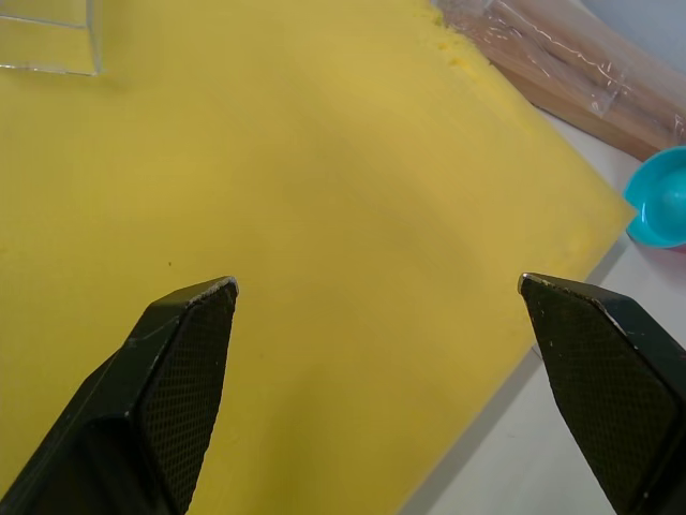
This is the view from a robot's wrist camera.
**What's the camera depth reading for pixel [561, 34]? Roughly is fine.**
32 cm.

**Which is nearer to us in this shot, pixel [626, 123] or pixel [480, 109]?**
Pixel [480, 109].

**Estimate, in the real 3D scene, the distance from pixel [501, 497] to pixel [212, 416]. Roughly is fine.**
11 cm.

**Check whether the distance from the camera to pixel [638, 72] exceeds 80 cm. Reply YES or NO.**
NO.

